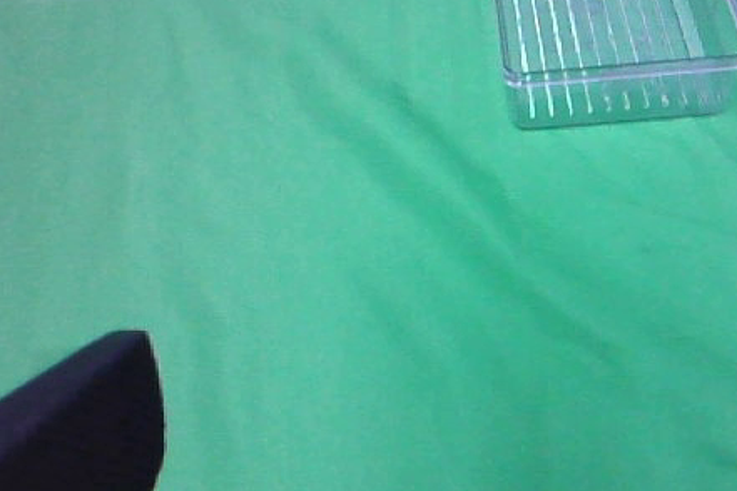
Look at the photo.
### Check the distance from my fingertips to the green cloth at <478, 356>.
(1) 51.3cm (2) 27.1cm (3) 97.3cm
2

